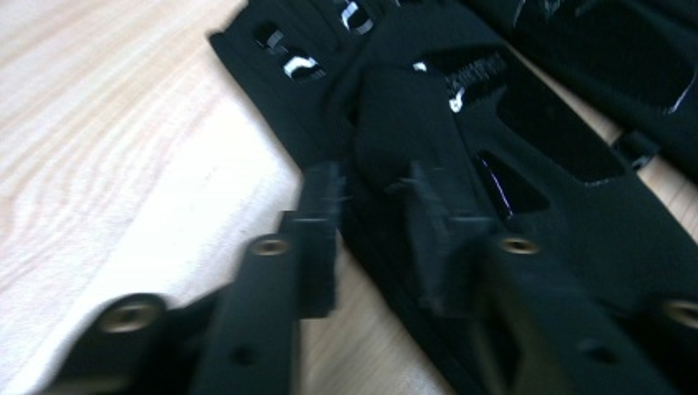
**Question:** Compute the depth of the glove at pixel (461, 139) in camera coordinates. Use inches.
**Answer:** 5.0 inches.

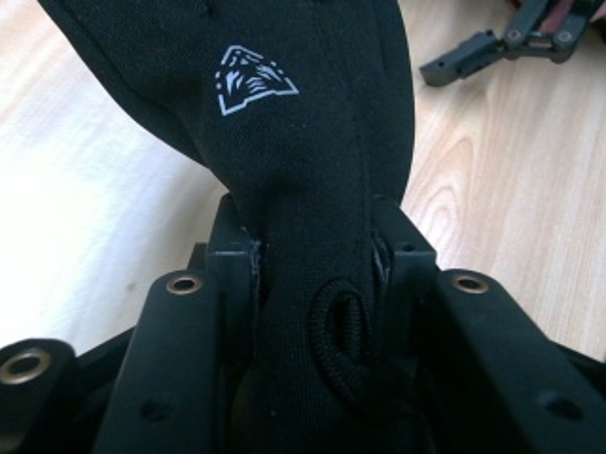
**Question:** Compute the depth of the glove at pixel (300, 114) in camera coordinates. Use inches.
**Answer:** 3.5 inches.

